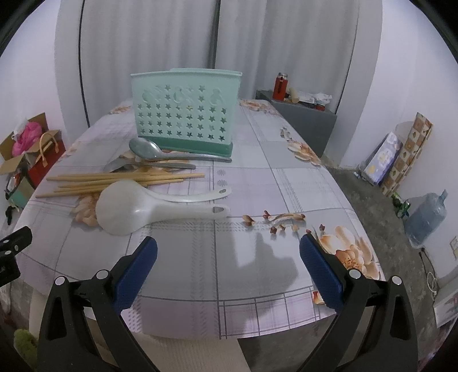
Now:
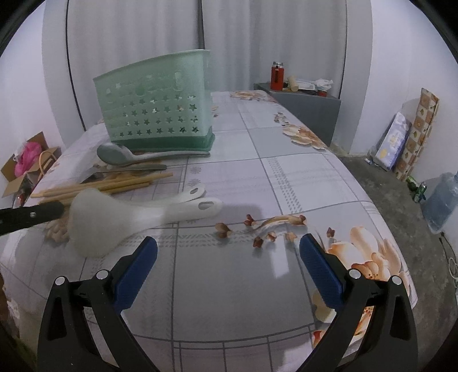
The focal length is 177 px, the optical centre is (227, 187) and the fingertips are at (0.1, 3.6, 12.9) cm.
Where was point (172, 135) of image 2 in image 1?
[200, 140]
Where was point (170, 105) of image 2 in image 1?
[203, 115]
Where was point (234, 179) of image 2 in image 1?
[252, 184]
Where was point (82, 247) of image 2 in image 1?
[124, 230]
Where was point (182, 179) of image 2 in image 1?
[211, 179]
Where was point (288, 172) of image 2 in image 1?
[292, 181]
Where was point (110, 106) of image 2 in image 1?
[145, 104]
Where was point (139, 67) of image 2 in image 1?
[179, 76]
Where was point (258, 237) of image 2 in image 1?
[273, 226]
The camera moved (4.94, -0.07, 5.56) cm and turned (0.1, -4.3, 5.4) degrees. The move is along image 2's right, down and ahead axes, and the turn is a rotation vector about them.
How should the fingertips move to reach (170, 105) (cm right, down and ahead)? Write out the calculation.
Match in image 1: (203, 115)
Lens distortion: too large to triangulate
Depth ≈ 21.2 cm
Right of the camera ≈ -7.8 cm
Down from the camera ≈ -11.1 cm
Offset = (right, down, depth) - fingertips = (-7.8, -11.1, 21.2) - (0.1, 3.6, 12.9) = (-7.9, -14.7, 8.3) cm
Is that point where the fingertips would close? no
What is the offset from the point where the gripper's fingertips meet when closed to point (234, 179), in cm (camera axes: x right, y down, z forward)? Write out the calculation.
Match in image 1: (252, 184)
Lens distortion: small
Without the rotation = (252, 184) rotated by (-0.1, 4.3, -5.4) degrees = (265, 181)
Disparity in x = 265 - 234 = 31 px
Pixels from centre = 265 - 227 = 38 px
Depth = (focal length · move right - pixels from centre · move ahead) / disparity = (177 · 4.94 - 38 · 5.56) / 31 = (874.38 - 211.28) / 31 = 663.1 / 31 = 21.4 cm
Right of the camera = (x - centre x) · depth / focal length = (234 - 227) · 21.4 / 177 = 0.8 cm
Down from the camera = (y - centre y) · depth / focal length = (179 - 187) · 21.4 / 177 = -1.0 cm
Offset = (right, down, depth) - fingertips = (0.8, -1.0, 21.4) - (0.1, 3.6, 12.9) = (0.7, -4.6, 8.5) cm
Is that point where the fingertips would close? no
